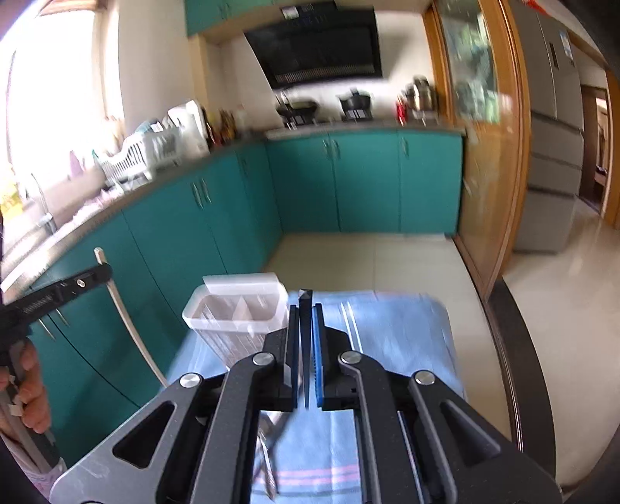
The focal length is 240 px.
Prompt: I'd like the distance from the camera to the table. Report lengths in m. Don't guess: give 'null' if it isn't shown.
Response: 0.38 m

Prompt: depth of pixel [404, 190]
Report lengths in m.
Response: 1.39 m

